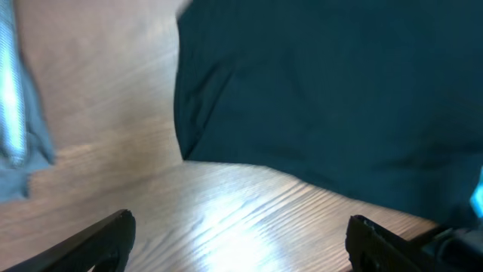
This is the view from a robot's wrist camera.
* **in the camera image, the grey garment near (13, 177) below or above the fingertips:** Above.
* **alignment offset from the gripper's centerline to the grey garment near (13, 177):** Left by 26.8 centimeters, down by 9.6 centimeters.
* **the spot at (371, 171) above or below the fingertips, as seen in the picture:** Above.
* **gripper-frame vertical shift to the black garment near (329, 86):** Down by 2.9 centimeters.
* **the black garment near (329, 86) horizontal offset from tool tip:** Right by 14.0 centimeters.
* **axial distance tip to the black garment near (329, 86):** 31.8 centimeters.
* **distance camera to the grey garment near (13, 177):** 28.5 centimeters.
